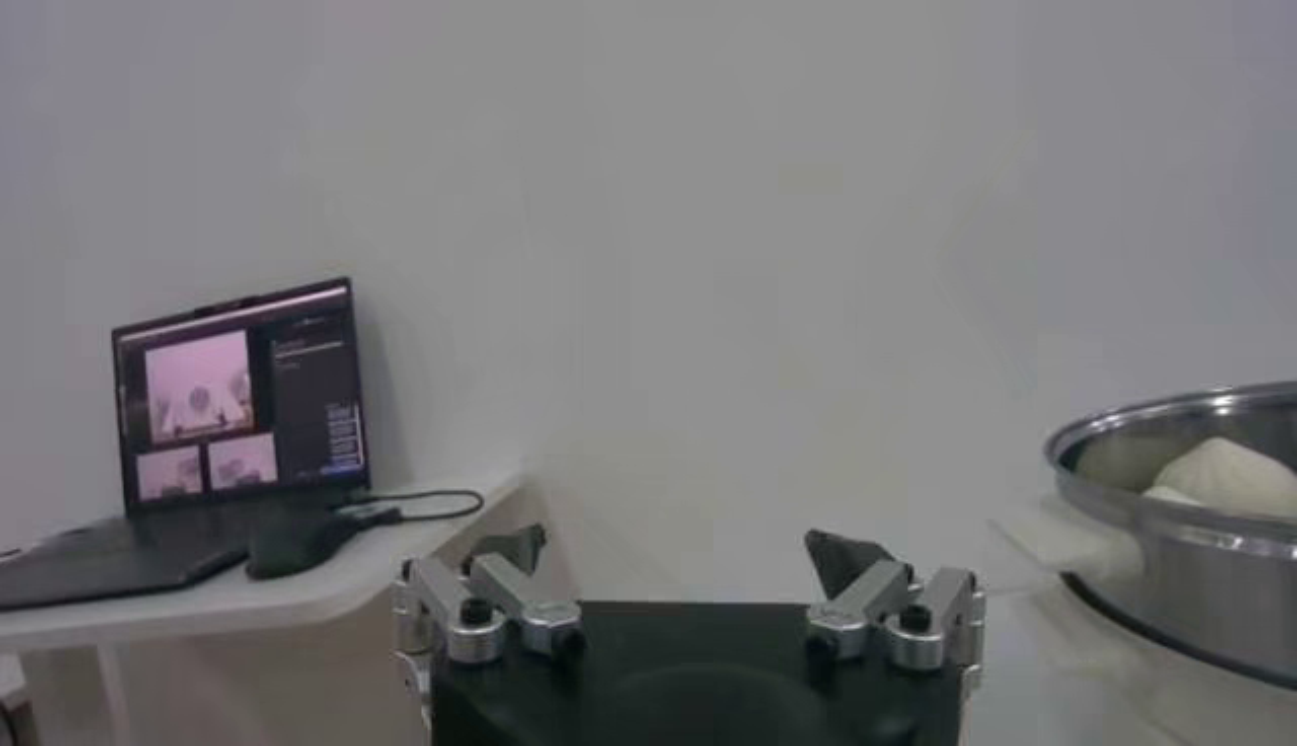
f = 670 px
**Question:** How much length does the mouse at pixel (x=294, y=542) have?
**Answer:** 9.8 centimeters.

